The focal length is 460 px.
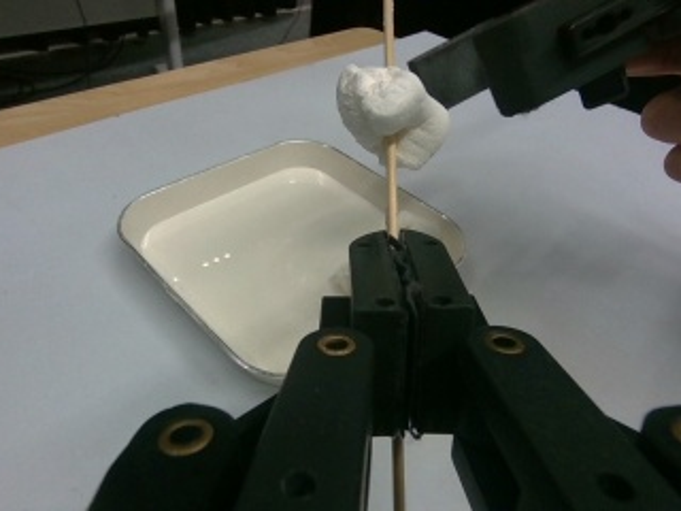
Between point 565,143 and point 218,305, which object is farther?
point 565,143

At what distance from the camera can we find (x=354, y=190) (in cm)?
31.0

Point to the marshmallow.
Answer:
(392, 116)

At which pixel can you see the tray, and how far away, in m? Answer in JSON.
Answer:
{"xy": [218, 228], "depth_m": 0.274}

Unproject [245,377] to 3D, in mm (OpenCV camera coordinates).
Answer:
(-42, 55, 207)

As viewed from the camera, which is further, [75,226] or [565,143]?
[565,143]

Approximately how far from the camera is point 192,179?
0.917 feet

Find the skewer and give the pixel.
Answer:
(390, 160)

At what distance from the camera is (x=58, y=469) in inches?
6.77

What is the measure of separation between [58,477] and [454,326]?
0.168 meters

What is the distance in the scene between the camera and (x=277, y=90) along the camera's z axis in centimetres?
41.8

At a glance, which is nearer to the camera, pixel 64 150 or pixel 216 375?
pixel 216 375

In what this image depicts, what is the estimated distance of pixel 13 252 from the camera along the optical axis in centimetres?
24.8

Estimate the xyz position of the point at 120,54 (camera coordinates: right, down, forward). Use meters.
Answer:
(-0.896, -0.819, 1.889)

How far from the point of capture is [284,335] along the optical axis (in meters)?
0.223

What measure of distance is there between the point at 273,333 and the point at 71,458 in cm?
9.3

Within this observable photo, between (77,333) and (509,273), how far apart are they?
0.756 feet

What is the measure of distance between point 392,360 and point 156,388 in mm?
153

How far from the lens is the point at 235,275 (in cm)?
24.9

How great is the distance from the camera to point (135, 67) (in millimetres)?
1825
